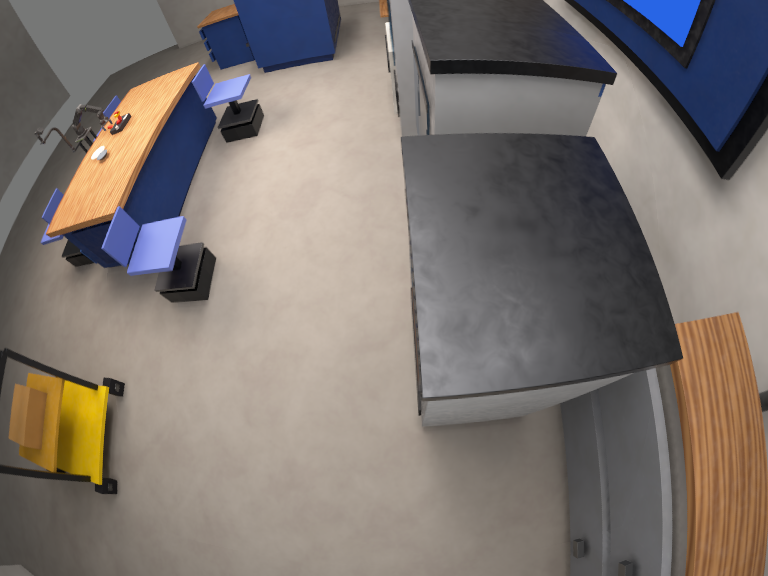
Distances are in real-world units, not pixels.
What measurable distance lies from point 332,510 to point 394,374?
38.47 inches

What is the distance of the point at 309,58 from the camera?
4.008 metres

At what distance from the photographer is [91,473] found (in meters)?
1.795

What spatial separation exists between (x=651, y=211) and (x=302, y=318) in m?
2.699

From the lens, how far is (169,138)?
275.9cm

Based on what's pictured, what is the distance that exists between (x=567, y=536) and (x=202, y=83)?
16.126 feet

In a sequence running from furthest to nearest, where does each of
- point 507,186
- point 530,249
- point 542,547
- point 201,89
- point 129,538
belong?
point 201,89 → point 129,538 → point 542,547 → point 507,186 → point 530,249

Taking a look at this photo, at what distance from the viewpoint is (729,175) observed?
1.114 meters

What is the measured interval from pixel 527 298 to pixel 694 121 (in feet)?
5.669

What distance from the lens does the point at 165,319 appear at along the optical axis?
2564 mm

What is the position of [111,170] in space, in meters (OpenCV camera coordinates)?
(-2.352, -1.014, 2.285)

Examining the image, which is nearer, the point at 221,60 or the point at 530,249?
the point at 530,249

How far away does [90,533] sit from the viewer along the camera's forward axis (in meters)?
1.740

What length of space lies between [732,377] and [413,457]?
1.762 metres

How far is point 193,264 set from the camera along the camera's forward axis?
2465 millimetres

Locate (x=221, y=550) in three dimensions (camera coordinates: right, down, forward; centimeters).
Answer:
(-110.9, 179.2, 175.4)

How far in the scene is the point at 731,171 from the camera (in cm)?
108.7

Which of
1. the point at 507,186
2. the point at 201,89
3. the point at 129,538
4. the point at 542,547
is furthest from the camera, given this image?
the point at 201,89

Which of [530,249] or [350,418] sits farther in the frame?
[350,418]

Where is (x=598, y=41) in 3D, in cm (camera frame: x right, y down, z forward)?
(186.1, -213.9, 212.5)

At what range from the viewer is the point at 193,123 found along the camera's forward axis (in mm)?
3158

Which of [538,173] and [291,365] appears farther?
[291,365]

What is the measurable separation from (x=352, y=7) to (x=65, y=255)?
611.8 cm
